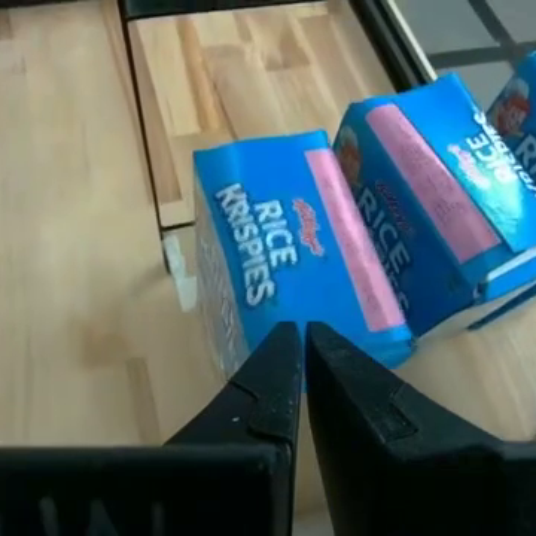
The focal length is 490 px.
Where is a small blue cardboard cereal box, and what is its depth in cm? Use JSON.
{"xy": [471, 235], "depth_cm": 13.1}
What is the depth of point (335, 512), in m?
0.081
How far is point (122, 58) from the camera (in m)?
0.368
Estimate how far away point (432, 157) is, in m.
0.141
